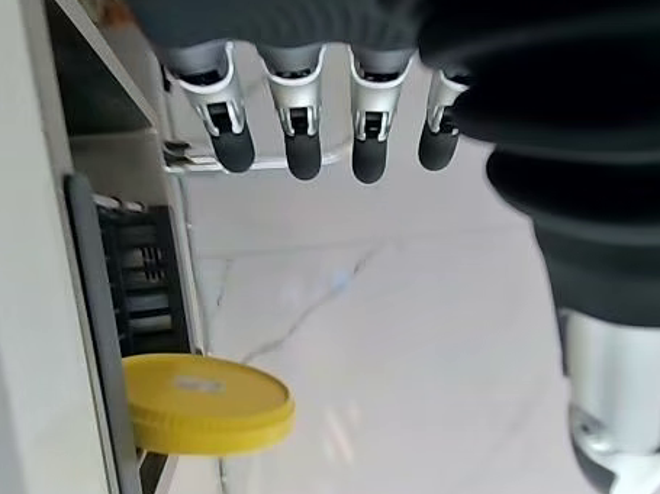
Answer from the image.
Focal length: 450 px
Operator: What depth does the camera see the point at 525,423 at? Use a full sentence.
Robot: The distance from the camera to the point at 525,423 comes out to 78.7 cm.
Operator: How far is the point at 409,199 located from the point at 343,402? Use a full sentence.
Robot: The estimated distance from the point at 343,402 to the point at 409,199 is 35.5 cm.
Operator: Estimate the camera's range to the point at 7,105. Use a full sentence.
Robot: The camera sees the point at 7,105 at a depth of 18.0 cm.
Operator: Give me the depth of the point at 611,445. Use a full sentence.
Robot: The camera sees the point at 611,445 at a depth of 7.3 cm.
